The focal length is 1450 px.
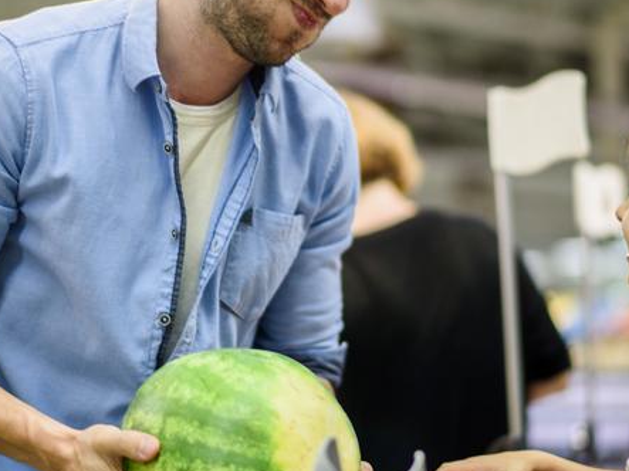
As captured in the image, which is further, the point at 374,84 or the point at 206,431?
the point at 374,84

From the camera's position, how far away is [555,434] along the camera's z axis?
846cm

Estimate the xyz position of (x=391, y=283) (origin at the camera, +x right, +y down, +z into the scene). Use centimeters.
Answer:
(20, 12, 381)

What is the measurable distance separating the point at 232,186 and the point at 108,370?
0.96ft

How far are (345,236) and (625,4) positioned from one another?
19532 millimetres

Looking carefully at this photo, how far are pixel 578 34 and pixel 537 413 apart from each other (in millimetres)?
14164

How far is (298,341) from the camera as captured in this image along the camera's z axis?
2.17m

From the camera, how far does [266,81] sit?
196 cm

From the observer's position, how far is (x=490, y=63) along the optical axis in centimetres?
2494

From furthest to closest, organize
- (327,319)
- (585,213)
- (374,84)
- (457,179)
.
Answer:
1. (457,179)
2. (374,84)
3. (585,213)
4. (327,319)

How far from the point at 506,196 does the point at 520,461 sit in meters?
2.46

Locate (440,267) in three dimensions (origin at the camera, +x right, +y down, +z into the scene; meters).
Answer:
(0.34, 0.08, 3.87)

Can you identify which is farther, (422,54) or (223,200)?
(422,54)

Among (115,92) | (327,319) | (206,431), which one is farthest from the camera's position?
(327,319)

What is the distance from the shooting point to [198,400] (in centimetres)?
158

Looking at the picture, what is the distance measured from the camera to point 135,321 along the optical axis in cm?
182

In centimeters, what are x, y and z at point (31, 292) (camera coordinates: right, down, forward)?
(-35, 7, 181)

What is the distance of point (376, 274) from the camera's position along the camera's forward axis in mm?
3821

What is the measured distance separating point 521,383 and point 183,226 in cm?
239

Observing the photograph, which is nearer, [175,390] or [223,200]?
[175,390]

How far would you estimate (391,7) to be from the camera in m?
19.8

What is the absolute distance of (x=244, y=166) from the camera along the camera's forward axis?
1922 mm

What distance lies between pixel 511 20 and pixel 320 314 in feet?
63.6
